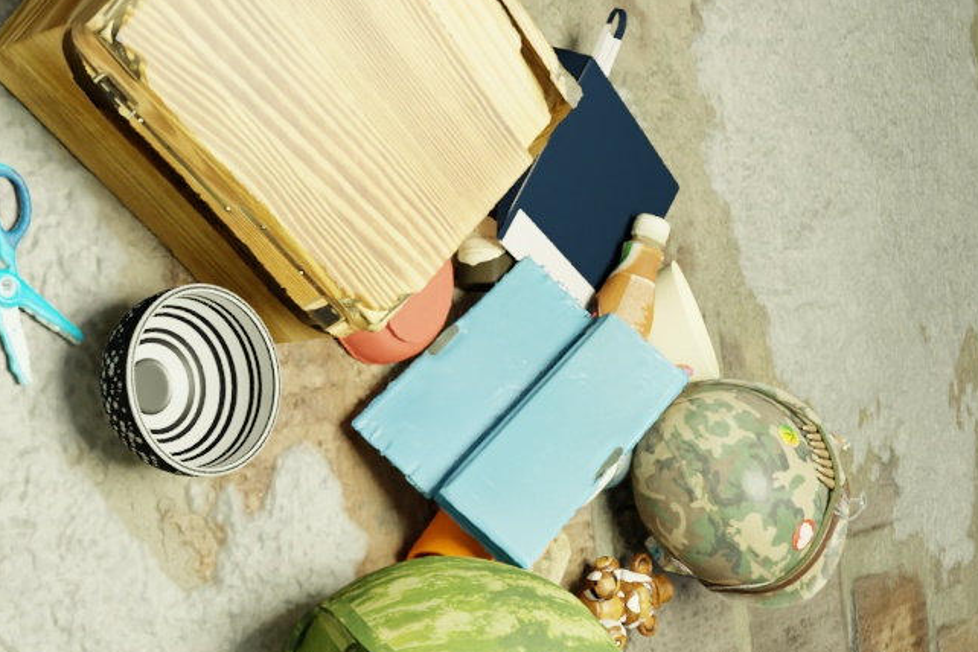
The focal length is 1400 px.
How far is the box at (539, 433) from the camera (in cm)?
108.2
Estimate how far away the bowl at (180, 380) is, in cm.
88.8
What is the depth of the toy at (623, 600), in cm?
127.3
